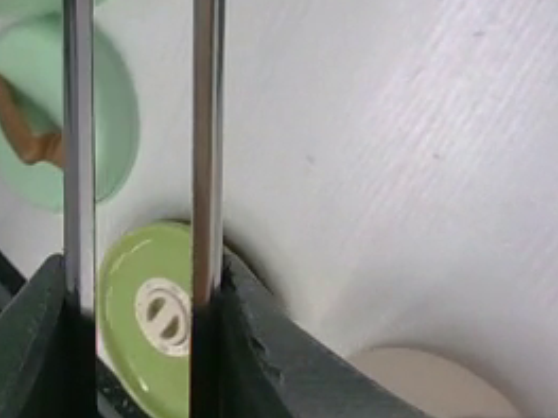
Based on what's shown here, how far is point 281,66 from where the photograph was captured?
363 millimetres

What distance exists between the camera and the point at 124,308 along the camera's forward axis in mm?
442

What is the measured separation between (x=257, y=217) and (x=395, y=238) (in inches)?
2.71

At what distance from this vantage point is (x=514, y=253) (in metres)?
0.329

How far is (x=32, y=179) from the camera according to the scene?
17.30 inches

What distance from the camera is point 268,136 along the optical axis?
376 mm

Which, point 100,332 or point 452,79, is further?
point 100,332

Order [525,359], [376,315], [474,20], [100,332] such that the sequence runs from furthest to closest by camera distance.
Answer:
[100,332] → [376,315] → [525,359] → [474,20]

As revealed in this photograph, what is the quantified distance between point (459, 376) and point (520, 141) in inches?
3.76

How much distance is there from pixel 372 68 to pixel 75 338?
25.3 centimetres

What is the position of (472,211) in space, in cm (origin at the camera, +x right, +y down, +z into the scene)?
(7.3, 0.0, 33.3)

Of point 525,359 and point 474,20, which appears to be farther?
point 525,359

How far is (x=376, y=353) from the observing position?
0.368 m

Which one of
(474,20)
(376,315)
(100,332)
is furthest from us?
(100,332)

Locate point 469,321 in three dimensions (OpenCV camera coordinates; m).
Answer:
(0.074, 0.044, 0.346)

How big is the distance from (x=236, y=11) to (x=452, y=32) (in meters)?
0.099

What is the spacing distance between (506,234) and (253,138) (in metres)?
0.117

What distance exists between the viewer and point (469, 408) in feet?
1.086

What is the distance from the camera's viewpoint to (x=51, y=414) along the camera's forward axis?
8.1cm

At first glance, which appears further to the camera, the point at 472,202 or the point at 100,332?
the point at 100,332

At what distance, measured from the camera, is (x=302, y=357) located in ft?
0.317

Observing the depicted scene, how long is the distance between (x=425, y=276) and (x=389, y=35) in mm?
99

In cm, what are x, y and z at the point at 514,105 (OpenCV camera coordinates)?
(8.4, -3.8, 31.4)
